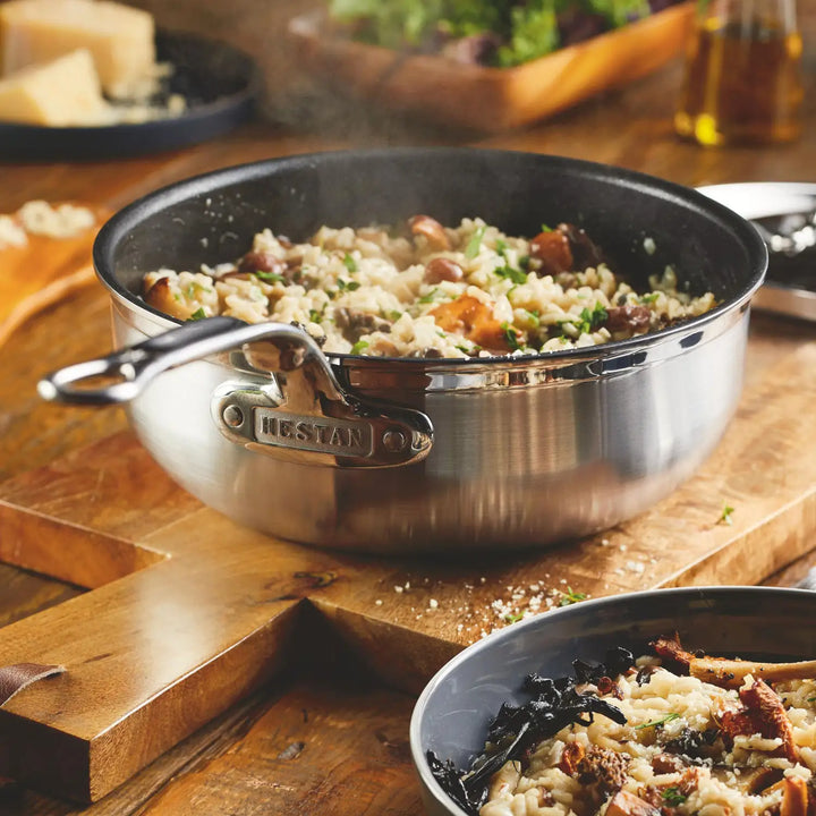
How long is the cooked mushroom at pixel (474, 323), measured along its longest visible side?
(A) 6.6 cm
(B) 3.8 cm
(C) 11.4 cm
(B) 3.8 cm
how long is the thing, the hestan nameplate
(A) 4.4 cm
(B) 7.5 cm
(A) 4.4 cm
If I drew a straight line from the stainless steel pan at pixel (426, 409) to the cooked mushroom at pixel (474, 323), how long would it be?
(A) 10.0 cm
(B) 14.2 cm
(A) 10.0 cm
